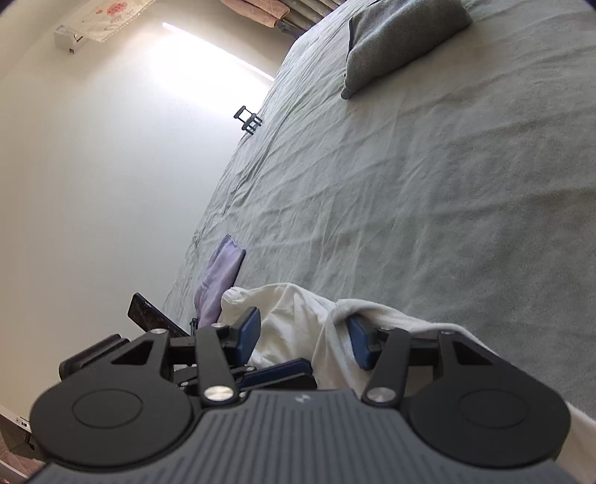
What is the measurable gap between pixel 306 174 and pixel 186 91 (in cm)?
188.4

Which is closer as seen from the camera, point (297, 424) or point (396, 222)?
point (297, 424)

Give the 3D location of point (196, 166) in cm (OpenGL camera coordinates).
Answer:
(-69.7, 54.0, -172.0)

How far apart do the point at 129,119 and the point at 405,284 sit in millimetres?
2033

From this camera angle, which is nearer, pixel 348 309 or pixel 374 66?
pixel 348 309

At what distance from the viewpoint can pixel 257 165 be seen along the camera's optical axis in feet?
2.190

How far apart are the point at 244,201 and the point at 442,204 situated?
0.517 meters

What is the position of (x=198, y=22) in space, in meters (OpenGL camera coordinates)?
(-0.894, 1.975, -1.707)

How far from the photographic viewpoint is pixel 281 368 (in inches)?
7.49

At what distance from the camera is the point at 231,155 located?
184.6 cm

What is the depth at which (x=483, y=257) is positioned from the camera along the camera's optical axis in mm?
120

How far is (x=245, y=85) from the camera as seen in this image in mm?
1937

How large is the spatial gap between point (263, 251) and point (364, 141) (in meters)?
0.199

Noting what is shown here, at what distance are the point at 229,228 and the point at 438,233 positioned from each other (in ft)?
1.816

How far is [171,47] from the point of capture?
5.324ft

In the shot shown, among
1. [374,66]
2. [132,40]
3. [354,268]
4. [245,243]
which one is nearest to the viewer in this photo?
[354,268]

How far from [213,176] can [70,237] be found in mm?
1059

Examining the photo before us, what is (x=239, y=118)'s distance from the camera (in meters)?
1.078

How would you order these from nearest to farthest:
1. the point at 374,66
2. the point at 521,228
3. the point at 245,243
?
the point at 521,228, the point at 374,66, the point at 245,243

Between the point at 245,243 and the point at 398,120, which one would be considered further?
the point at 245,243

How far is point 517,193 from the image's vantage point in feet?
0.367

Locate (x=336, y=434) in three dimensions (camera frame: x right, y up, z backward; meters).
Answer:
(0.007, -0.036, -0.044)

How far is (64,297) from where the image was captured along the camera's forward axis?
124.0cm
